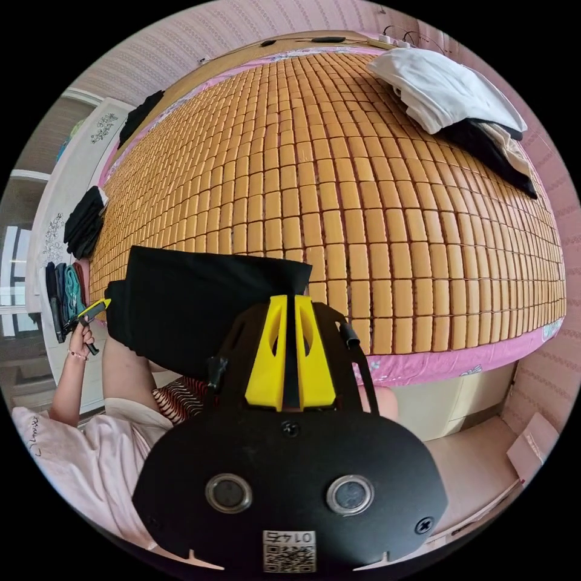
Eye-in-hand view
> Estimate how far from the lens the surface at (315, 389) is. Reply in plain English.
6.2cm.
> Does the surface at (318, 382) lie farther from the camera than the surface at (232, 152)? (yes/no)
No.
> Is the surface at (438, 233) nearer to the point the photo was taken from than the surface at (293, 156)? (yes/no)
Yes.
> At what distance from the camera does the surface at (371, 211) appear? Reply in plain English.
The camera is 17.9cm from the surface at (371, 211).
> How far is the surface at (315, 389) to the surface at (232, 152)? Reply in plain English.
My estimate is 36.6cm.
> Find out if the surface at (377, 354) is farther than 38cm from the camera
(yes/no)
No.
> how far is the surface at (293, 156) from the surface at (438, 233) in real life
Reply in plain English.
They're about 22.6cm apart.
